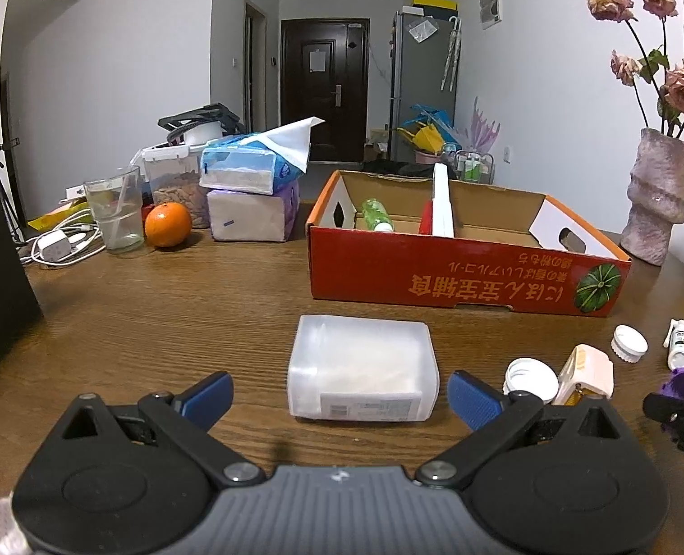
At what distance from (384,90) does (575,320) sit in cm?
448.3

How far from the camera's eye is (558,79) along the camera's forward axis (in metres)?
1.01

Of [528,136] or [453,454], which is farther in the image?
[528,136]

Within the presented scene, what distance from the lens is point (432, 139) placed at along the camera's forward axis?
2320mm

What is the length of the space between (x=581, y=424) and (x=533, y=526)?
47mm

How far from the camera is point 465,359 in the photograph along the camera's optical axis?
23.6 centimetres

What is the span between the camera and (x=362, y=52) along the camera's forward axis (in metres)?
3.70

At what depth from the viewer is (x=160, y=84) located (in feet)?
6.77

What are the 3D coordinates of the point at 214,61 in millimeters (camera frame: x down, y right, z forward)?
(-1704, -992, 2112)

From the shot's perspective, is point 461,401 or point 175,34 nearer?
point 461,401

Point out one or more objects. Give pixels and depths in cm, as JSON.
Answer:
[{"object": "cloudy plastic box", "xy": [361, 369], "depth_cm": 17.4}]

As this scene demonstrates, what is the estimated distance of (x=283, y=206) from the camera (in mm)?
388

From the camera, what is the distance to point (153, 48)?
6.223 feet

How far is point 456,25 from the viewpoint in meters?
2.14

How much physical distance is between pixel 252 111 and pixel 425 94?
1935 millimetres

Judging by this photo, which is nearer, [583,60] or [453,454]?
[453,454]

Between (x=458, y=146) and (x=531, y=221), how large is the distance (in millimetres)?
1864

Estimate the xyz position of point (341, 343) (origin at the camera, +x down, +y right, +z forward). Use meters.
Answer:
(0.037, -0.001, 0.190)
